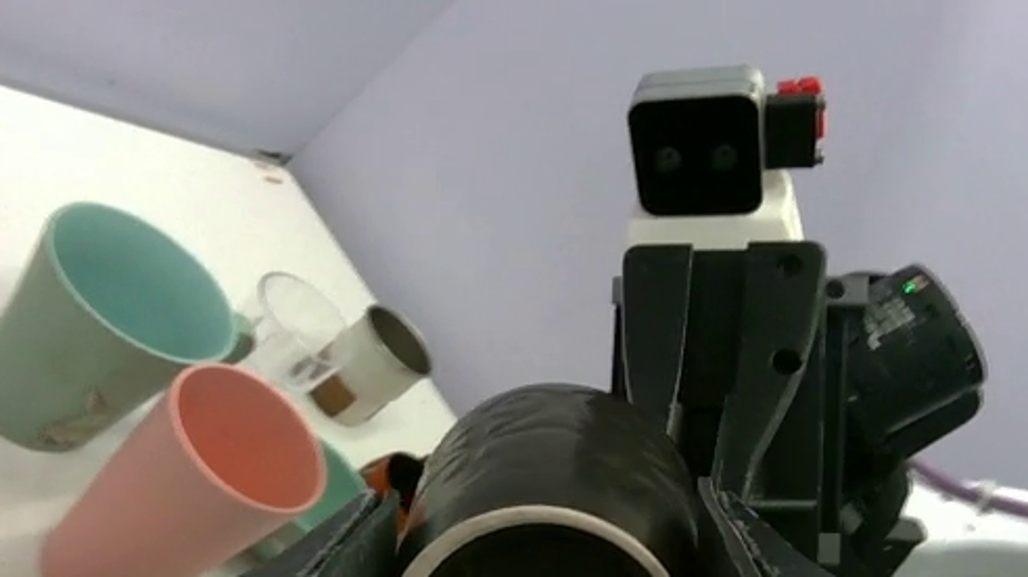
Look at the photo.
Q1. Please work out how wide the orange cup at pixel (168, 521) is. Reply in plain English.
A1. About 7.3 cm across.

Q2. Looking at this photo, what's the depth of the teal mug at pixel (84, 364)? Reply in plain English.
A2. Depth: 39.6 cm.

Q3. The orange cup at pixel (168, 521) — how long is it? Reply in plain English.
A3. Somewhere around 14.2 cm.

